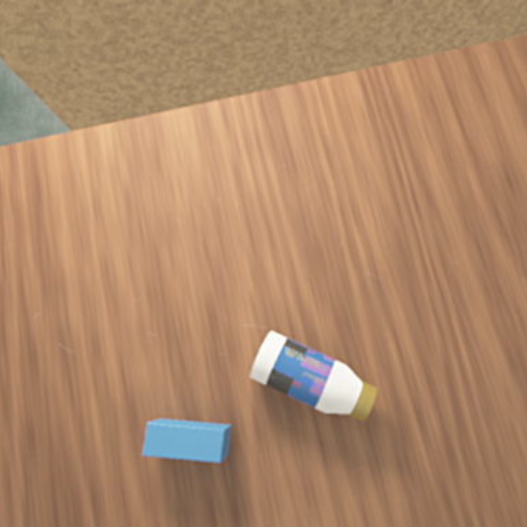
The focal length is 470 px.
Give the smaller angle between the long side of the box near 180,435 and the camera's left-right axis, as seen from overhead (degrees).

~6°.

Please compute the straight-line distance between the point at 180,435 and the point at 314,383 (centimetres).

~11.6 centimeters.

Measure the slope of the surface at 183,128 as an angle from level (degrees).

~0°.

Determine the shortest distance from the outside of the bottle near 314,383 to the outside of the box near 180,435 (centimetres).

~4.5 centimeters.

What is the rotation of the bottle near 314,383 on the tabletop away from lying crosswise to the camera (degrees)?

~26°.

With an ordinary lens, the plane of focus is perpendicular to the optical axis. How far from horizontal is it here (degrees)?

~14°.

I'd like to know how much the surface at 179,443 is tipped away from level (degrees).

~0°.

